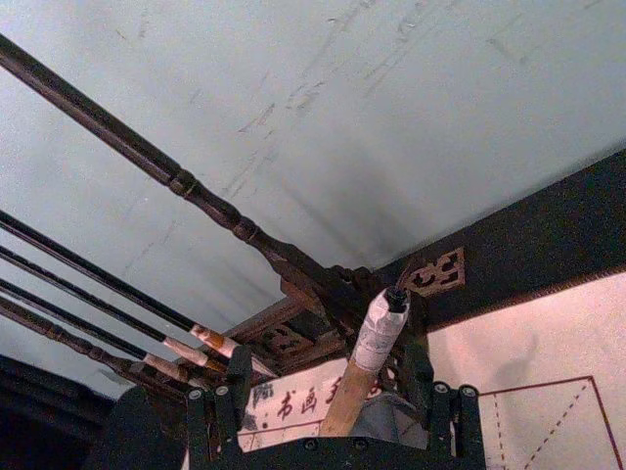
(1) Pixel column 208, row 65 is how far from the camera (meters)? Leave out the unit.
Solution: 0.27
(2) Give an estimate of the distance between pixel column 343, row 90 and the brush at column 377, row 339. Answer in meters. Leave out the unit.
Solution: 0.18
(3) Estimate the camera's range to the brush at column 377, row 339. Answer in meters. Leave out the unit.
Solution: 0.15
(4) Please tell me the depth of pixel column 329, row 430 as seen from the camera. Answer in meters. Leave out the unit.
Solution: 0.18
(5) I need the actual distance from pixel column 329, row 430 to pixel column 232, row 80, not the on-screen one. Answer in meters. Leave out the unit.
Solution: 0.23
